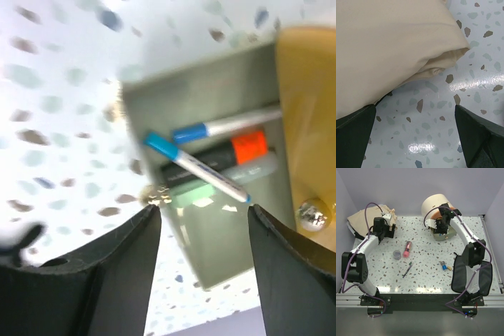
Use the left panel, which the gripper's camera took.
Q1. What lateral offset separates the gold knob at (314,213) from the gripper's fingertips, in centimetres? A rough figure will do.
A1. right: 7 centimetres

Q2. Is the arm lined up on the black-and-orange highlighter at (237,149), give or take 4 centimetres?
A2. no

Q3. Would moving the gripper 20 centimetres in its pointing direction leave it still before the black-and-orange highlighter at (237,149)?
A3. no

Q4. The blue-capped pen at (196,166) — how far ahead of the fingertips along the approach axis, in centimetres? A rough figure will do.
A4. around 9 centimetres

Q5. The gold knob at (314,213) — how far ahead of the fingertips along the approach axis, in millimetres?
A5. around 19 millimetres

